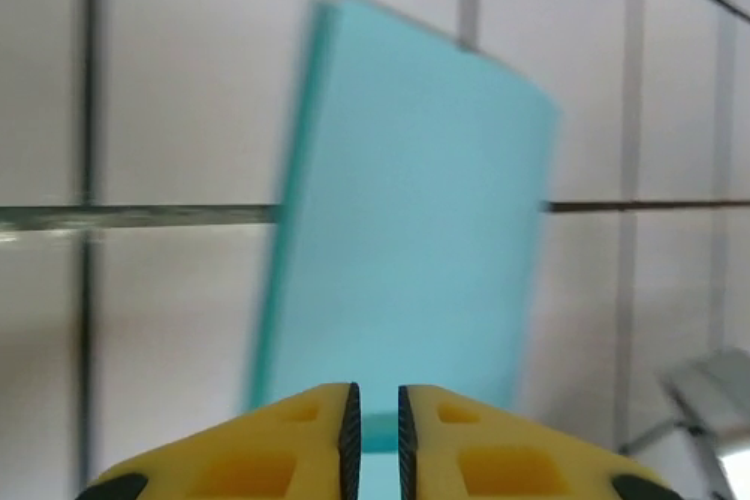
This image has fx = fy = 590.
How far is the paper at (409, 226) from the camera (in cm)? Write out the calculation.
Actual span ≈ 11.0 cm
Edges: (372, 450), (441, 34)
Span in the image = √((441 − 372)² + (450 − 34)²) = 422 px
Distance = focal length × actual span ÷ span in the image = 590 × 11.0 ÷ 422 = 15.4 cm
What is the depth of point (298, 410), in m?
0.081
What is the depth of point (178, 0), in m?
0.112
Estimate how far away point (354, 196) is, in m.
0.141
